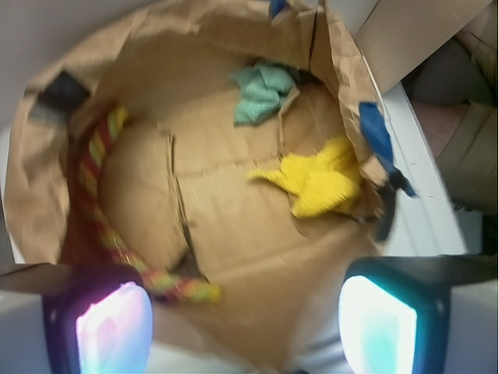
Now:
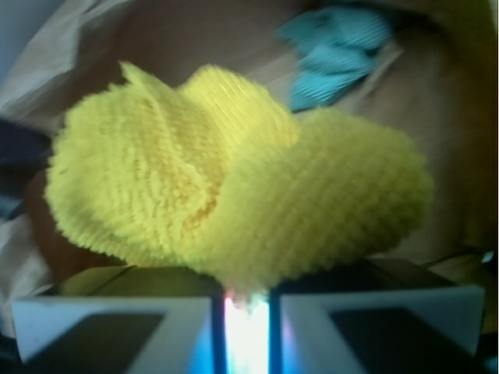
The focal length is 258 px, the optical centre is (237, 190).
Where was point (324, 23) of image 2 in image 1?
[256, 73]
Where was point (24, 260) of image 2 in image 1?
[47, 166]
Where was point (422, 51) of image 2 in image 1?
[316, 97]
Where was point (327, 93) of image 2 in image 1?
[257, 113]
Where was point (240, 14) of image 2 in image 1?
[206, 60]
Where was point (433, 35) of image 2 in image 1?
[323, 88]
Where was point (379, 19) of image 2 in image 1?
[287, 74]
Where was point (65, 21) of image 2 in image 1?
[117, 35]
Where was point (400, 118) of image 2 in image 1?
[301, 136]
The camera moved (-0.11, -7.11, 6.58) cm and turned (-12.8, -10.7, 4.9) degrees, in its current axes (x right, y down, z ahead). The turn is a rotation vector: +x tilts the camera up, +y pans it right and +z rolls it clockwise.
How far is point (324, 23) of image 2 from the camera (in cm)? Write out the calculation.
In image 1: (256, 73)
Lens distortion: too large to triangulate
Depth by eye: about 14.3 cm
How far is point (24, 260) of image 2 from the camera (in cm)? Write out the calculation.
In image 1: (47, 166)
Lens distortion: too large to triangulate
Depth by eye: about 10.0 cm
